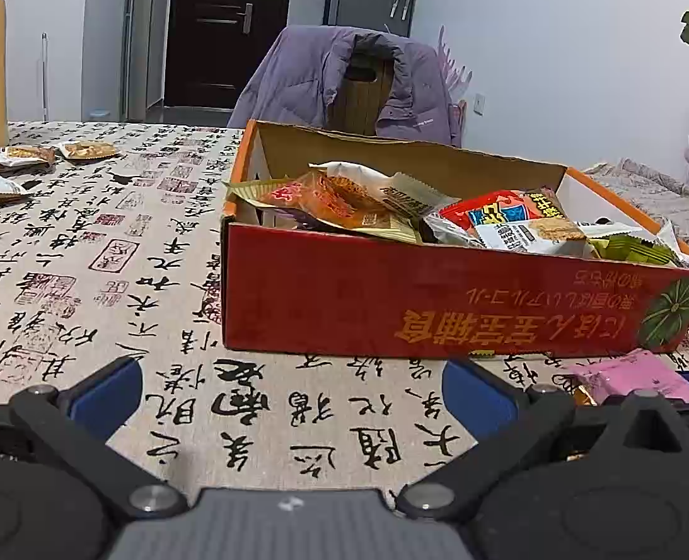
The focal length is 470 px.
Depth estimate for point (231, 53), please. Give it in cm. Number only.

418.8

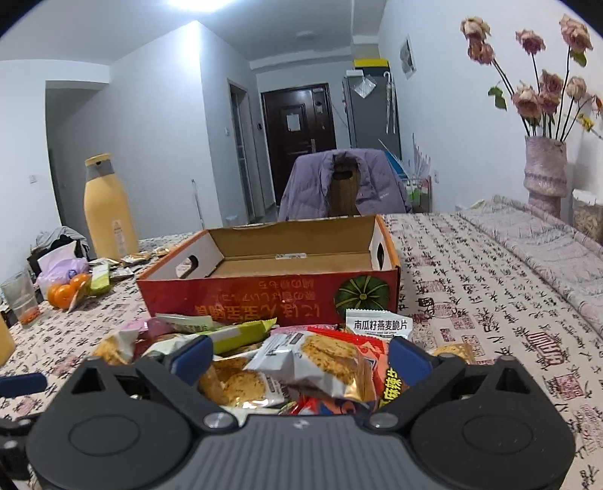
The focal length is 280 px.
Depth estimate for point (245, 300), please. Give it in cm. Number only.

30.5

